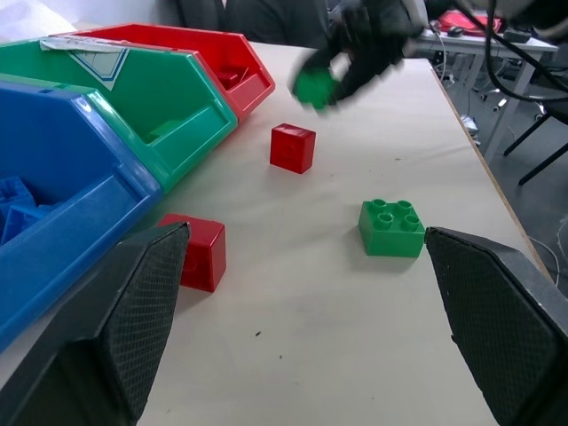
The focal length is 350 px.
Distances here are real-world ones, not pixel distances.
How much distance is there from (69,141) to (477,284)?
19.6cm

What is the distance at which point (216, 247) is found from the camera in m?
0.172

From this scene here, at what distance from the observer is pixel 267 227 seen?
231mm

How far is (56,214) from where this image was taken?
0.149m

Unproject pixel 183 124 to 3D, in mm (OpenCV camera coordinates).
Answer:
(-70, -62, 245)

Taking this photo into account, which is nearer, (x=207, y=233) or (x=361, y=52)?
(x=207, y=233)

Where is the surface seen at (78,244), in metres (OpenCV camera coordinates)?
(-0.089, 0.013, 0.151)

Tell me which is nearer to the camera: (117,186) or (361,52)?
(117,186)

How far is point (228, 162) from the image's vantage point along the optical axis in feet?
0.988

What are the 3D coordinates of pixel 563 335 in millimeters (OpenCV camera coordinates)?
(45, 20, 56)

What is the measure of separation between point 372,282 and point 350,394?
68 mm

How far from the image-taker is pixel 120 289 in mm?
63

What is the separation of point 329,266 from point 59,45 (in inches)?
11.08

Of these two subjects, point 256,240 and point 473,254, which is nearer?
point 473,254

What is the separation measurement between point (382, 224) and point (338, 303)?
2.19 inches

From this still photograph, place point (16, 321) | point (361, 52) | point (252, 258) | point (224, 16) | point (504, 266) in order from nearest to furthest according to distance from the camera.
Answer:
point (504, 266), point (16, 321), point (252, 258), point (361, 52), point (224, 16)

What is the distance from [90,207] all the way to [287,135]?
16.9 centimetres

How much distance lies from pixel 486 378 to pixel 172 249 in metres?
0.076

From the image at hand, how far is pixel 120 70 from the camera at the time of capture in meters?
0.300

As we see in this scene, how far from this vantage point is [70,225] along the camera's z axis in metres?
0.151

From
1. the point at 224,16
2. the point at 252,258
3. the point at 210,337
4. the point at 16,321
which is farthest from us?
the point at 224,16

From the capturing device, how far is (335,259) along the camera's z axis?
0.686 feet

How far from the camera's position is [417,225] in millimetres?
207
